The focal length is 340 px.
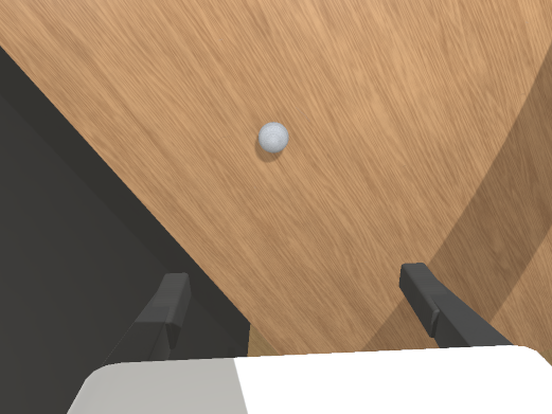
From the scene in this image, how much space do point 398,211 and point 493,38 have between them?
246mm

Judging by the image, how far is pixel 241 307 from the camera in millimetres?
594

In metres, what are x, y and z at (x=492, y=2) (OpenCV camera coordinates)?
(0.249, -0.236, 0.388)

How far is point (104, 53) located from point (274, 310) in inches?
18.37

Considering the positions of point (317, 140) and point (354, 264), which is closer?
point (317, 140)

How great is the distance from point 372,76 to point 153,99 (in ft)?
0.93

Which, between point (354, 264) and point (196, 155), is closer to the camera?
point (196, 155)

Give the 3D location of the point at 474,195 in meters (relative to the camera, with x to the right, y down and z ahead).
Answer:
(0.288, -0.017, 0.498)

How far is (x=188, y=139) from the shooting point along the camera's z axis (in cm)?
46.0

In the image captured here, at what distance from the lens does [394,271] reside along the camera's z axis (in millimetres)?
559

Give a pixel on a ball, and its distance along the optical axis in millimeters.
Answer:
(273,137), 419 millimeters

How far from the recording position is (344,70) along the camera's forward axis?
0.42m

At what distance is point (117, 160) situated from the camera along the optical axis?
473 millimetres

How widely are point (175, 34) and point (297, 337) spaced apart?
1.720 feet

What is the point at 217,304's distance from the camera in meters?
1.09

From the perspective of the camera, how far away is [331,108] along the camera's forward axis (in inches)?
17.39

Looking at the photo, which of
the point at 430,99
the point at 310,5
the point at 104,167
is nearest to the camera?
the point at 310,5

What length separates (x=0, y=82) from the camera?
2.484 ft
